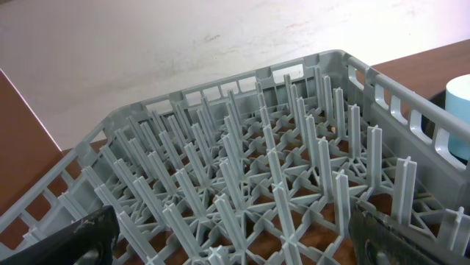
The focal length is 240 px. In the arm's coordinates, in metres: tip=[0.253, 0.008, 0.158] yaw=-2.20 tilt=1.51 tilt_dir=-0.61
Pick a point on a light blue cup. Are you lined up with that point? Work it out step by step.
Light blue cup: at (457, 87)
Going straight down, the gripper lands: below the image
Error right in the image ≈ 0.237 m
Error up in the image ≈ 0.190 m
Image right, in the arm's axes = (cos(yaw), sin(yaw)) = (cos(-2.20), sin(-2.20)) = (-0.589, -0.808)
Image up, in the arm's axes = (-sin(yaw), cos(yaw)) = (0.808, -0.589)
Move = error right × image right + error up × image up = 0.237 × (-0.589, -0.808) + 0.190 × (0.808, -0.589) = (0.014, -0.303) m
New position = tip + move = (0.253, 0.008) + (0.014, -0.303) = (0.267, -0.295) m
Length of the move = √(0.014² + (-0.303)²) = 0.303 m
Lined up (within 0.02 m)? 0.303 ≥ 0.02, so no
